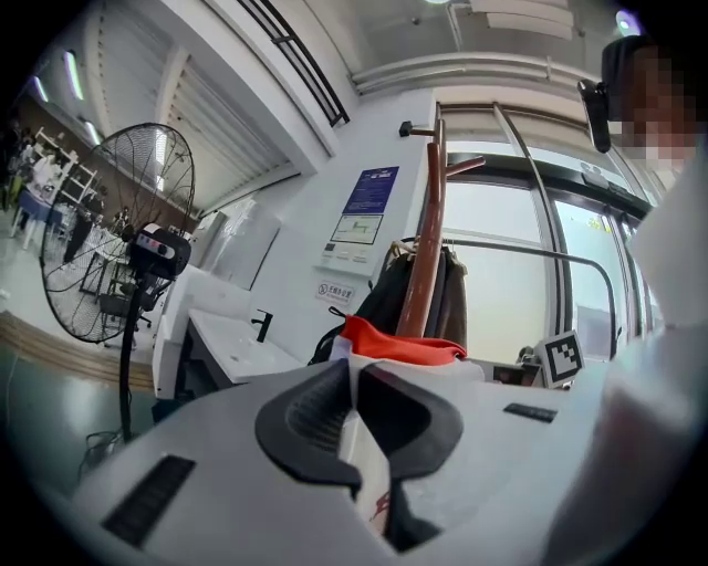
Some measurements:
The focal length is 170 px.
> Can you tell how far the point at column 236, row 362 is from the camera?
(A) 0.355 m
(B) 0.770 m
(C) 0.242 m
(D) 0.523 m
D
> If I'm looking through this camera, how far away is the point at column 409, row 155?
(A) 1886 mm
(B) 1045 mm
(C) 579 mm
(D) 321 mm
B
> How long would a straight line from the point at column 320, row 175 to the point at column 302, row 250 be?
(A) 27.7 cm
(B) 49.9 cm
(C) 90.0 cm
C
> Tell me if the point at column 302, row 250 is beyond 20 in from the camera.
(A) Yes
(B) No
A
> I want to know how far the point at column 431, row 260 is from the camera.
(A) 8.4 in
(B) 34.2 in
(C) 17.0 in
A
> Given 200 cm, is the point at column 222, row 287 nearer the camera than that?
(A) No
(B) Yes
B
